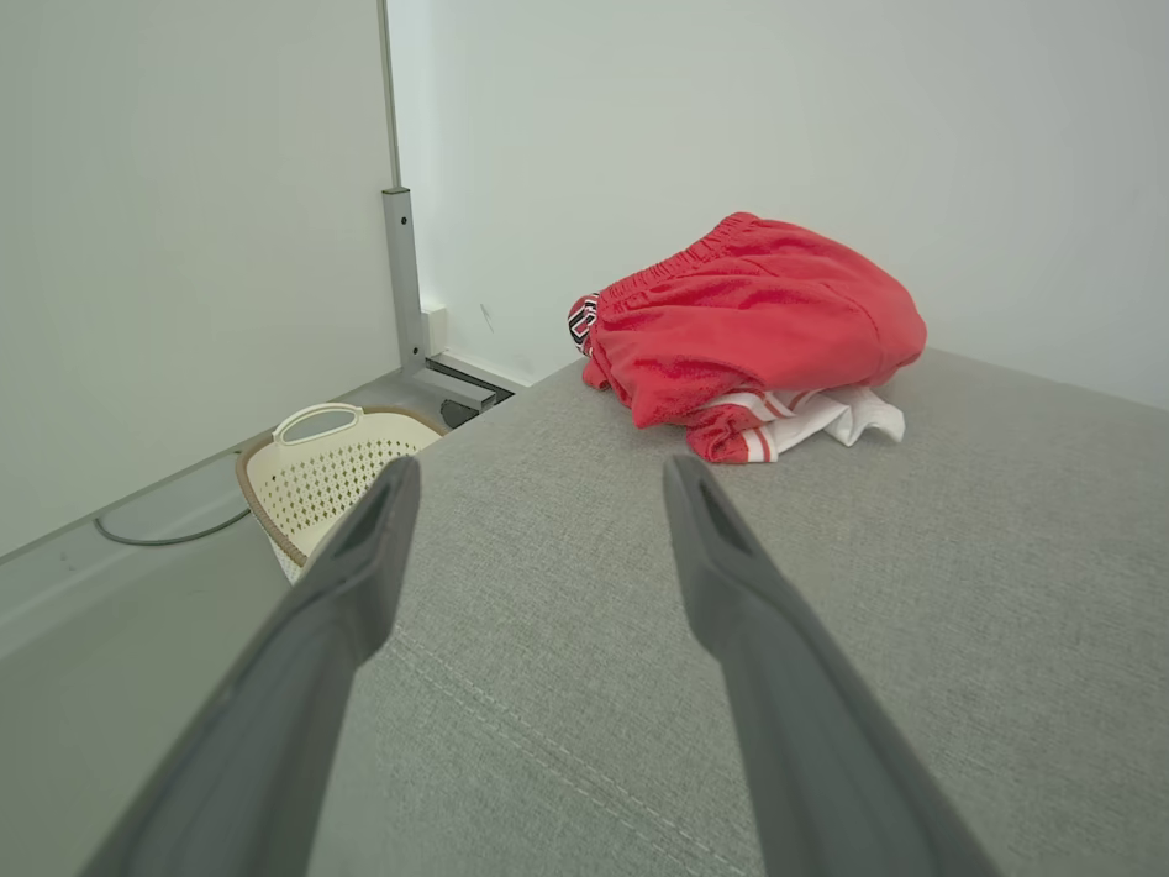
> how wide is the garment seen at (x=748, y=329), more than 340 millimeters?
No.
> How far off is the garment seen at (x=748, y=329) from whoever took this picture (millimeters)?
Looking through the camera, the garment seen at (x=748, y=329) is about 330 millimeters away.
